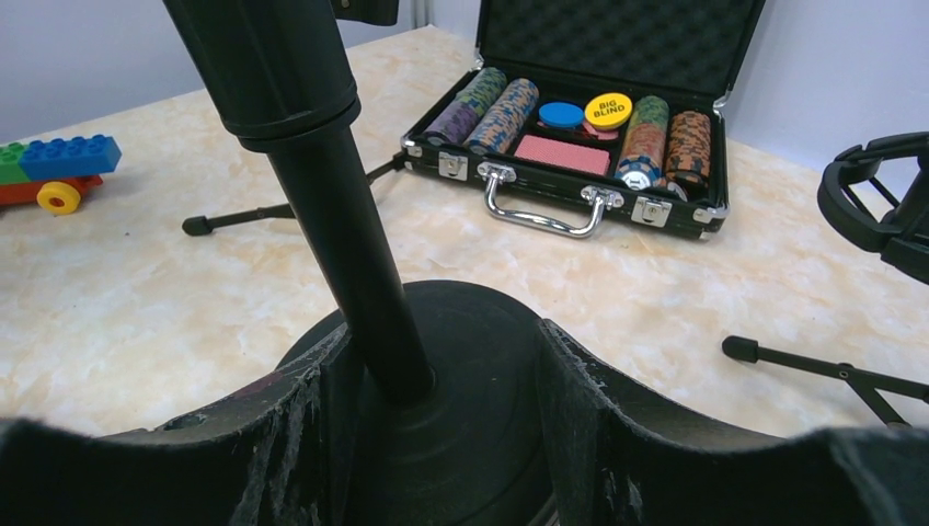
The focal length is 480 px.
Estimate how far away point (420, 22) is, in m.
0.835
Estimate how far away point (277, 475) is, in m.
0.075
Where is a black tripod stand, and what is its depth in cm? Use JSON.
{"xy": [895, 236], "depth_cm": 15.8}
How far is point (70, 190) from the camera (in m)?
0.409
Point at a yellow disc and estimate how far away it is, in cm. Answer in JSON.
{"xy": [608, 112], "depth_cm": 51.9}
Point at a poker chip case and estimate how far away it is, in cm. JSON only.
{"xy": [646, 49], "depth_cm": 53.7}
